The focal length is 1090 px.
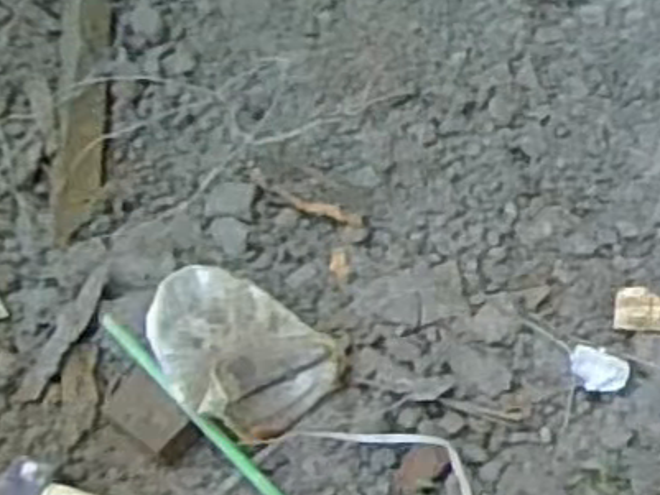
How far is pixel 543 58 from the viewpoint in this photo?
0.916 metres

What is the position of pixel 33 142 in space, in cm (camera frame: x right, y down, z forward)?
(-25.5, -9.1, 97.8)

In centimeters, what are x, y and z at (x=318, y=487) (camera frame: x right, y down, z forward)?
(-0.7, 16.3, 73.9)

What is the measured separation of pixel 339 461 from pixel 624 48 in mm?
428

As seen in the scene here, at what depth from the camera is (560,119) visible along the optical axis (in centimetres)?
88.3

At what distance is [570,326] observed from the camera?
2.554 ft

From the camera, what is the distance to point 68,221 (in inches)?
36.20

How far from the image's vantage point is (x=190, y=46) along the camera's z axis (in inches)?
40.83

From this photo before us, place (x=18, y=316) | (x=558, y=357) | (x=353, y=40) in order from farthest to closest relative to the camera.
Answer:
(x=353, y=40)
(x=18, y=316)
(x=558, y=357)

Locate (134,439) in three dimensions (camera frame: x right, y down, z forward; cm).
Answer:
(-13.5, 13.4, 77.3)

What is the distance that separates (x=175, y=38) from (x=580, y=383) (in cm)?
52.4

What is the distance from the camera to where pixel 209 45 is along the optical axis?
103.4 centimetres

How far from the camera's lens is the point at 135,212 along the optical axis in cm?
92.4

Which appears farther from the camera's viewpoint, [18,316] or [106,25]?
[106,25]

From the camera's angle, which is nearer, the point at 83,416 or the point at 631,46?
the point at 83,416

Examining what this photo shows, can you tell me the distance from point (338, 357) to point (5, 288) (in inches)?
10.62

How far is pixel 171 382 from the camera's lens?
76.4 centimetres

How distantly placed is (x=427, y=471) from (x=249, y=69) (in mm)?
440

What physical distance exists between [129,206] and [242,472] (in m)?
0.283

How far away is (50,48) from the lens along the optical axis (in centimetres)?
106.3

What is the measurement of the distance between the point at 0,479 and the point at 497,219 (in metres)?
0.406

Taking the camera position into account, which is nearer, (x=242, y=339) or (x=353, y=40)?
(x=242, y=339)

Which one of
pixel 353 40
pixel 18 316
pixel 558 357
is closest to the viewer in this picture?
pixel 558 357
